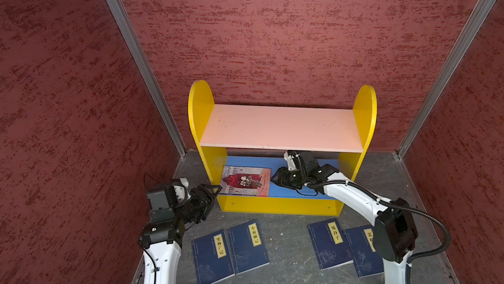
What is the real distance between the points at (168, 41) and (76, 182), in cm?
56.9
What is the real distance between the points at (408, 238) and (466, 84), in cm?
68.4
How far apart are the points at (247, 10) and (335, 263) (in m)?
0.933
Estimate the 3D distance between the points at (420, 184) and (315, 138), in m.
0.722
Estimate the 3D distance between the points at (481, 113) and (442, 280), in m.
0.603
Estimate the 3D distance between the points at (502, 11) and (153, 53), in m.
1.187
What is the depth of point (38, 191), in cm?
52.6
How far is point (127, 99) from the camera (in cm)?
82.9
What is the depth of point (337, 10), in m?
0.758
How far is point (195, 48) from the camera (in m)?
0.857
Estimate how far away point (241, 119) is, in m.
0.763
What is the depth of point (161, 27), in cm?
80.6
